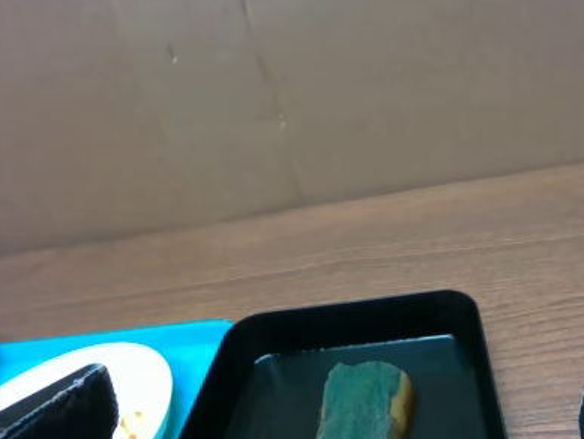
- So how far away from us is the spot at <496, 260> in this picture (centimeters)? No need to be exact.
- About 43 cm.
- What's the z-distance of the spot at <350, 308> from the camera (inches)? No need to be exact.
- About 14 in.
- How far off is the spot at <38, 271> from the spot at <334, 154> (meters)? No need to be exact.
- approx 0.44 m
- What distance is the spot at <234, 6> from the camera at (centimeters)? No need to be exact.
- Roughly 55 cm from the viewpoint.
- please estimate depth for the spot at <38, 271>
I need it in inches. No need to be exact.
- Approximately 28 in.
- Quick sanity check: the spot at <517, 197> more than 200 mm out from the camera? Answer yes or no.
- Yes.
